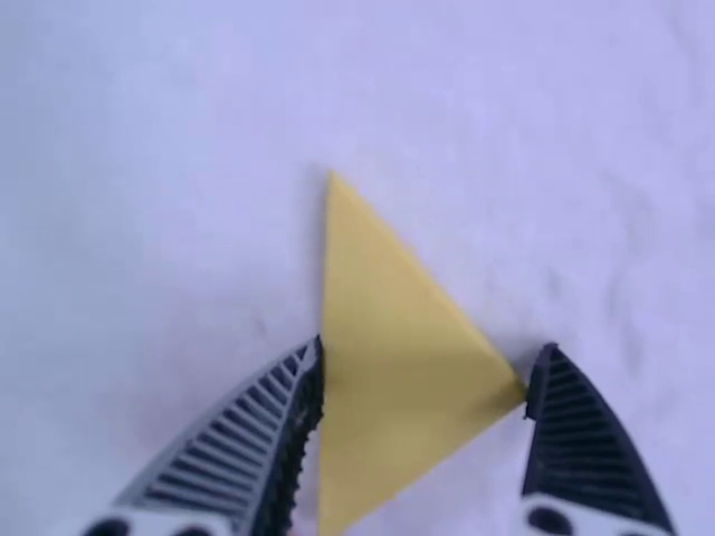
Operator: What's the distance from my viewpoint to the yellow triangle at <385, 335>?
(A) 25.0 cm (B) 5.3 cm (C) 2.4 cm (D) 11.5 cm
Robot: D
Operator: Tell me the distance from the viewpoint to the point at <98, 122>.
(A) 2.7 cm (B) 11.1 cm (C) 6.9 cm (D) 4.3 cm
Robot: B
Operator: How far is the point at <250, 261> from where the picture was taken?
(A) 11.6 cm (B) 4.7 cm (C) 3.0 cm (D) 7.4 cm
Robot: A
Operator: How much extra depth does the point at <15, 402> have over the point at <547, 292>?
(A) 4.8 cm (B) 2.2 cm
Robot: B
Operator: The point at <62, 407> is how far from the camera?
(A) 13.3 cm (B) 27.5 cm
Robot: A
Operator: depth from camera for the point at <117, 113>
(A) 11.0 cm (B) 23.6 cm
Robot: A
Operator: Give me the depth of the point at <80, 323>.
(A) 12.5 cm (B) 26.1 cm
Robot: A
